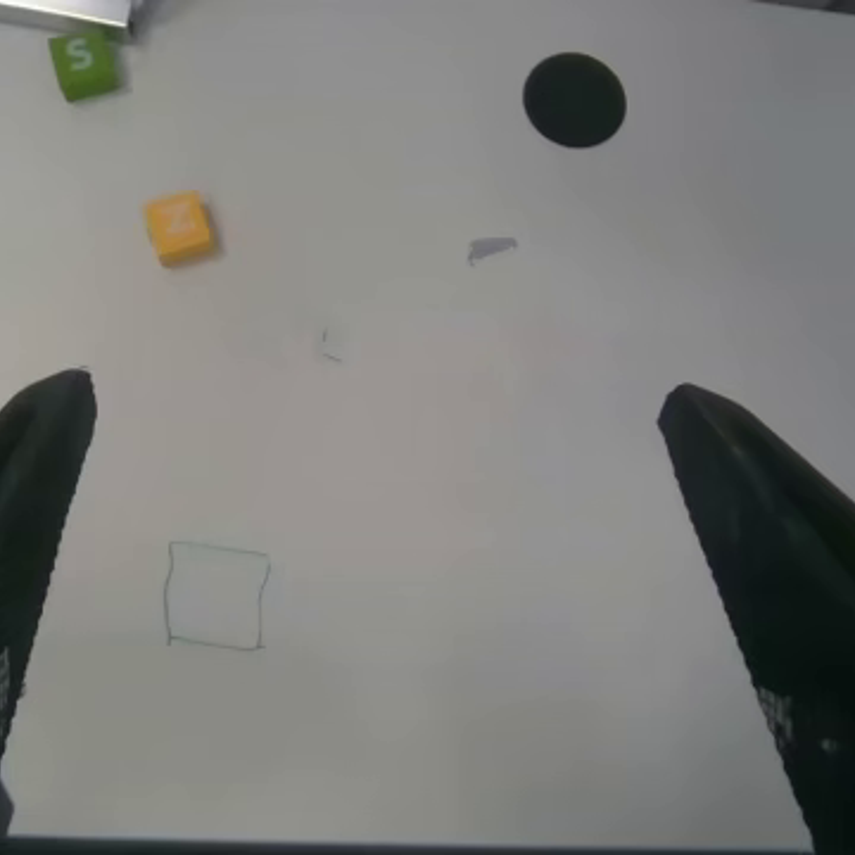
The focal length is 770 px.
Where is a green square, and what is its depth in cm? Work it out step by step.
Position in the image: (81, 51)
Opposite edges: (55, 71), (115, 56)
Apparent size = √((115 - 55)² + (71 - 56)²) = 62 px
Real size ≈ 3.3 cm
Distance = focal length × real size / apparent size = 770 × 3.3 / 62 = 41.0 cm
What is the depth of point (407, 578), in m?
0.388
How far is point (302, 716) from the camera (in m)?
0.375
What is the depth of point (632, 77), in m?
0.438
